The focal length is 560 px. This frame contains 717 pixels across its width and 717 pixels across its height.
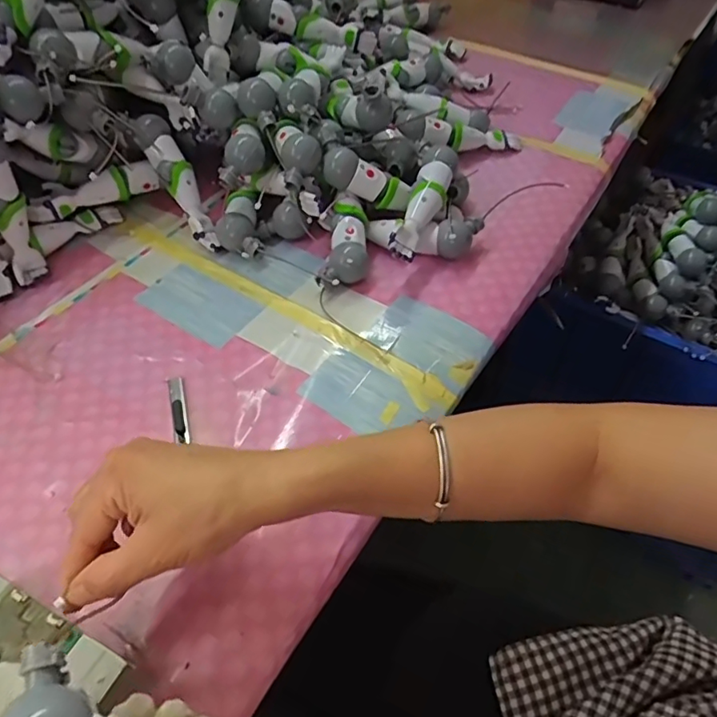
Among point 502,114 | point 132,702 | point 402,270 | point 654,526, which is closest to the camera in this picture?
point 132,702

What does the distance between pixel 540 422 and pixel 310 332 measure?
0.219 m

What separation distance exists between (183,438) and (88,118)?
31.5 cm

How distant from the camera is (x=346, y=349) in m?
0.469

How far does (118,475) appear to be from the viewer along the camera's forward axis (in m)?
0.276

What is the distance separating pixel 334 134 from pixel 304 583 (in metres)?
0.394

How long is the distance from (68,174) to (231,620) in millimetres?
469

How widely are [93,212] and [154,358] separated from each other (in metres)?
0.205

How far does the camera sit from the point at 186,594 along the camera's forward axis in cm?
34.1

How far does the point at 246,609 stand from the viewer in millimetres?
340

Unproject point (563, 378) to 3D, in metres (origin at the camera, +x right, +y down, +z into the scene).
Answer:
(0.276, 0.027, 0.754)

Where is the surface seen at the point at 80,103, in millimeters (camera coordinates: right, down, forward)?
(-248, -228, 501)

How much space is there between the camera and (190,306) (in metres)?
0.507

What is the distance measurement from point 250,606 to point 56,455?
0.183 metres

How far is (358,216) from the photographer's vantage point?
1.721 ft

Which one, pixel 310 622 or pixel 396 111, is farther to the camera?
pixel 396 111

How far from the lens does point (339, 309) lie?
49.9 centimetres

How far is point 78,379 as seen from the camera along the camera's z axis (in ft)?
1.487

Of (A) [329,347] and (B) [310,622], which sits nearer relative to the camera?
(B) [310,622]

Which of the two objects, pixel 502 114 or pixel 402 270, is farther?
pixel 502 114

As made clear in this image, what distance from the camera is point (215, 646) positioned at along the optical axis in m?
0.327

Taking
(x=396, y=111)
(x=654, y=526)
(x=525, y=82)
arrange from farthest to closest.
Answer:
(x=525, y=82) → (x=396, y=111) → (x=654, y=526)

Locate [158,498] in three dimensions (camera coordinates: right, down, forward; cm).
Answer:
(-9.7, 6.7, 27.0)
